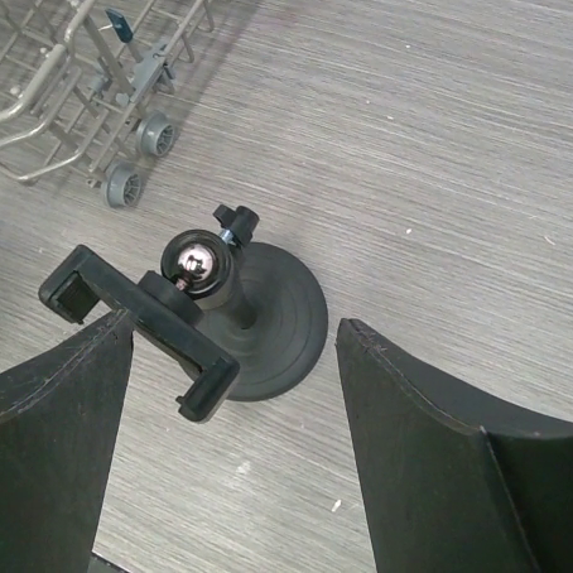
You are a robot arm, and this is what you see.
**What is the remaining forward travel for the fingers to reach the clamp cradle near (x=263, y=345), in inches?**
3.7 in

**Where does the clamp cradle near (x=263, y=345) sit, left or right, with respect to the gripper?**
Right

